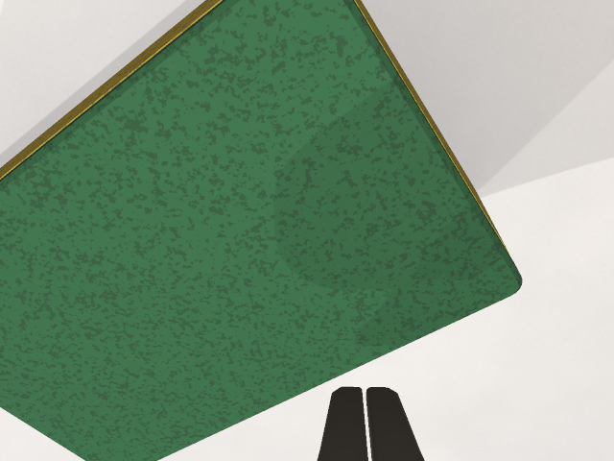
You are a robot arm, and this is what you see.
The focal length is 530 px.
is the sponge at 231,231 nearer to camera compared to pixel 126,379
Return JSON.
Answer: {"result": true}
What distance is pixel 568,389 from the camera at? I need it in m. Return JSON.
Answer: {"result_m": 0.165}
the depth at pixel 184,391? I need it in m. Return JSON.
Answer: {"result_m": 0.113}
Which of pixel 413,395 and pixel 571,150 is at the greater distance from the camera? Return JSON.
Answer: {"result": "pixel 413,395"}
0.06 m — is pixel 95,36 closer than that to the camera? Return JSON.
Answer: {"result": false}
How far does the camera sit from pixel 239,335? I need it in m. Return JSON.
Answer: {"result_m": 0.103}
